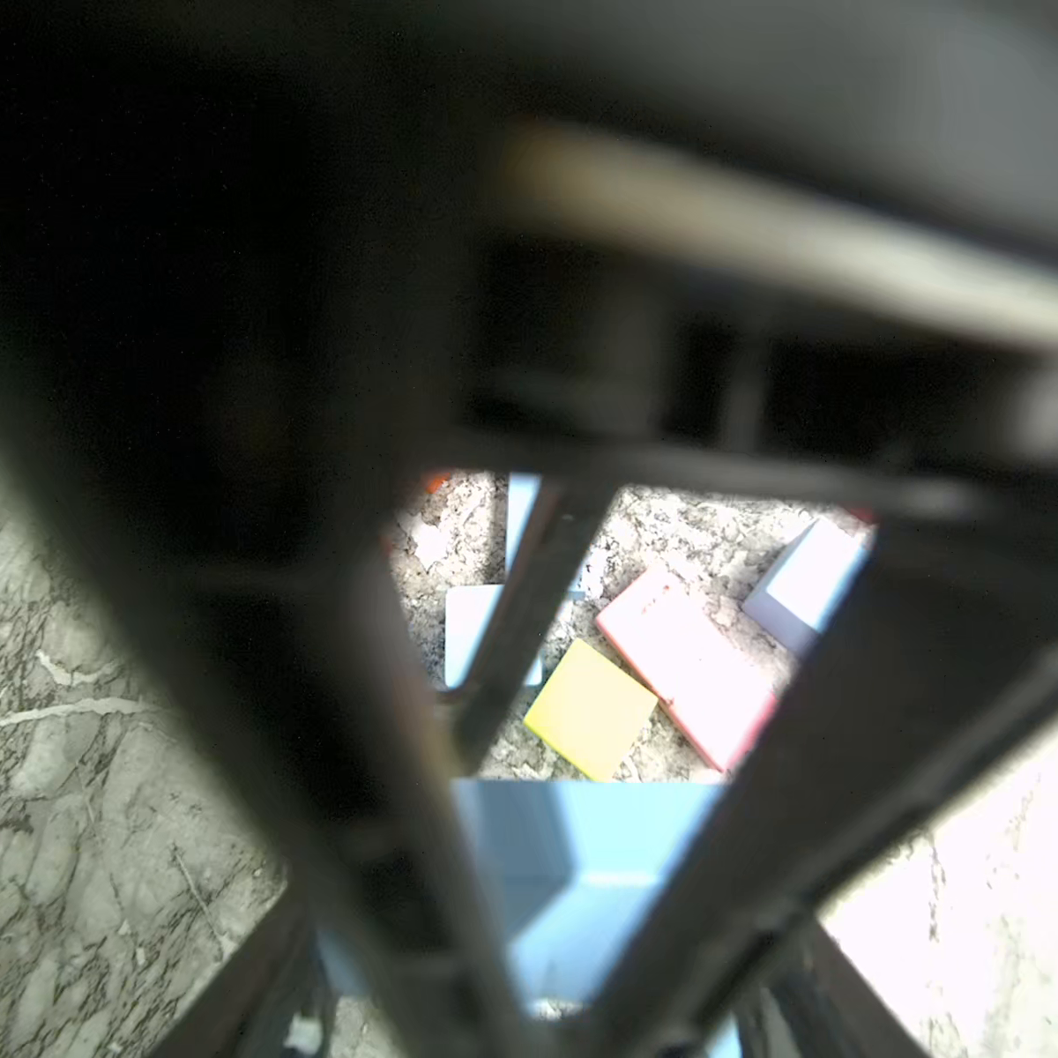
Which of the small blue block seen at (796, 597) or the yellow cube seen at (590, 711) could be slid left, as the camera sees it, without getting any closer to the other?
the yellow cube
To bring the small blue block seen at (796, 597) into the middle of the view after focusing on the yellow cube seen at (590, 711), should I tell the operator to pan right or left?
right
